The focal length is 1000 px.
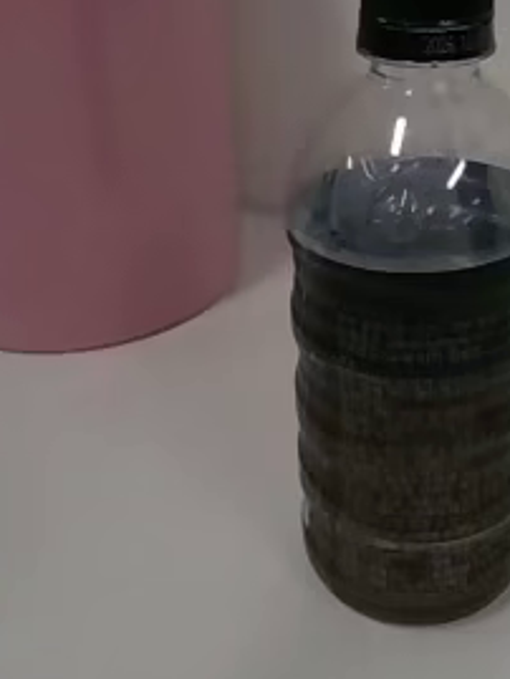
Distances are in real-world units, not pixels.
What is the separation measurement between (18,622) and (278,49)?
0.303 metres

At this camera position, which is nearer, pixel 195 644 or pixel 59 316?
pixel 195 644

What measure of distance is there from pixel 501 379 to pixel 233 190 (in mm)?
242

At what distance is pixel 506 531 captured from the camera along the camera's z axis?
0.278m

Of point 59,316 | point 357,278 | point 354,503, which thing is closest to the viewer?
point 357,278

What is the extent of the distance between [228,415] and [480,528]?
0.134 m

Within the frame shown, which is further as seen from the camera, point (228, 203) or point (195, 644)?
point (228, 203)

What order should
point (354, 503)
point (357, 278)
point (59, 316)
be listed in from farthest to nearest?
point (59, 316) → point (354, 503) → point (357, 278)

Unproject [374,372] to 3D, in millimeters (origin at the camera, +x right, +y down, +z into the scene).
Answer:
(30, 8, 244)

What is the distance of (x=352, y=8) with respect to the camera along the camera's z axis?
1.505ft

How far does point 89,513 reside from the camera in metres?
0.339

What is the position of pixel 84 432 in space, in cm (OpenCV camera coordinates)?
(-6.3, 3.5, 37.9)

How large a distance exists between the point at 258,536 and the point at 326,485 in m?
0.056

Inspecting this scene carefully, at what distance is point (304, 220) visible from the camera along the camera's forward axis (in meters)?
0.241

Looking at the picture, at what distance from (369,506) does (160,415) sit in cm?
13.5

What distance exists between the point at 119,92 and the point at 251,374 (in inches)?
4.77

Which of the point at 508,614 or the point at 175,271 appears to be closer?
the point at 508,614

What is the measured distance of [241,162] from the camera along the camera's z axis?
52.8cm

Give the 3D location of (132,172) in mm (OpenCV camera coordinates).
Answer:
(-48, -66, 399)

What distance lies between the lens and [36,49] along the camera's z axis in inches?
14.24

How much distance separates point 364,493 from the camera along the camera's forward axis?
267mm

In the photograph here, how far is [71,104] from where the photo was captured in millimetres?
375

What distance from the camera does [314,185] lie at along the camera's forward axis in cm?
23.8
